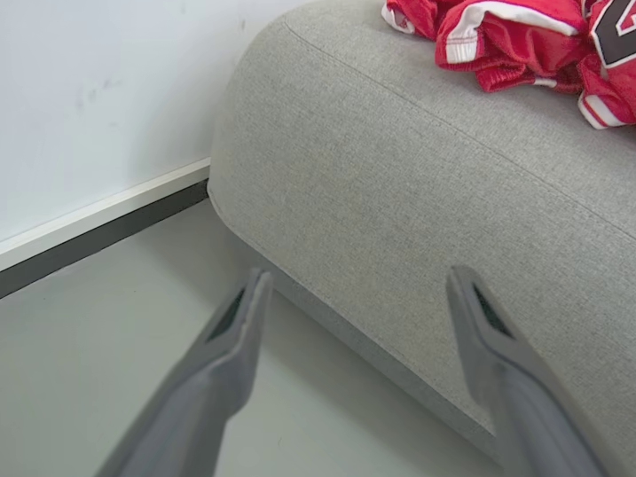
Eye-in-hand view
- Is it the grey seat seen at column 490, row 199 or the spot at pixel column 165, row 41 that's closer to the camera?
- the grey seat seen at column 490, row 199
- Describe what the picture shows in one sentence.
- Two gripper fingers are held above a grey floor beside a grey upholstered seat with red, white and black clothing on top, near a white wall.
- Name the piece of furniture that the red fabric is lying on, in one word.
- Sofa
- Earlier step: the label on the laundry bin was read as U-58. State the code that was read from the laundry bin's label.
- U-58
